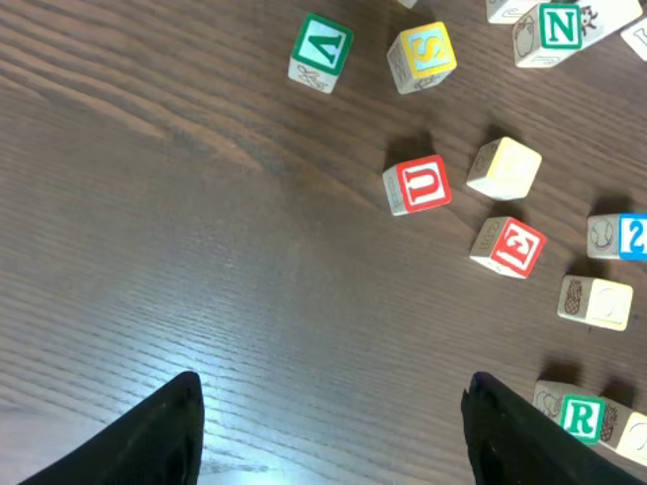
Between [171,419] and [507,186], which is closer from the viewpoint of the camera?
[171,419]

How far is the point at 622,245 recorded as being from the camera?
0.280 metres

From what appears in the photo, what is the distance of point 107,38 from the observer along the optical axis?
270 millimetres

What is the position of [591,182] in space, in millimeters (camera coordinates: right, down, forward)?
(193, -43, 310)

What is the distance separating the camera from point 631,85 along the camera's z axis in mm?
314

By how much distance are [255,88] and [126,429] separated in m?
0.248

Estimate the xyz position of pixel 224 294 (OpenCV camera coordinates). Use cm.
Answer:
(-6.2, 3.3, 27.8)

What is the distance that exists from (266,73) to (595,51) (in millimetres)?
237

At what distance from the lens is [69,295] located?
26.6 centimetres

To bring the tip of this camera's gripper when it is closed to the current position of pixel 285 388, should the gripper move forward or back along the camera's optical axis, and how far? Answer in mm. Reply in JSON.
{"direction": "forward", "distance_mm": 187}

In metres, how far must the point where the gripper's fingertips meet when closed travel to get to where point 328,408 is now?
0.205

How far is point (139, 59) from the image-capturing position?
0.892ft

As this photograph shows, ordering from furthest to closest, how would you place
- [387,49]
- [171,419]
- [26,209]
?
1. [387,49]
2. [26,209]
3. [171,419]

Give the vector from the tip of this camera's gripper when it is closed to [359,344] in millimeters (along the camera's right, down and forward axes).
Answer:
(23, 33, 193)

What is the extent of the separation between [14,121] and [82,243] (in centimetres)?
8.2

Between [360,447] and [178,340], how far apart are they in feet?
0.453

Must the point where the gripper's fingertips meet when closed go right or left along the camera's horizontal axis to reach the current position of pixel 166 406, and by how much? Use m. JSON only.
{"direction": "left", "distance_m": 0.028}

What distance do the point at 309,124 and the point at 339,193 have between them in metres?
0.048

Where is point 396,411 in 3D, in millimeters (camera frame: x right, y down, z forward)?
(49, 113, 292)

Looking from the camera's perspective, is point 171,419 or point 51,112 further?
point 51,112

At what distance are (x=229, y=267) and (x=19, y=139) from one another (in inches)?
5.76

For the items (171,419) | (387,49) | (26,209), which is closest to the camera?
(171,419)

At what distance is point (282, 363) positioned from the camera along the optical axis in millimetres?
282

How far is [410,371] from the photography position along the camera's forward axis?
293 mm

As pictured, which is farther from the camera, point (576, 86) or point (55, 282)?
point (576, 86)

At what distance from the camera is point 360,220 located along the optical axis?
289 millimetres

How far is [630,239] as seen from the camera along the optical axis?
0.920 feet
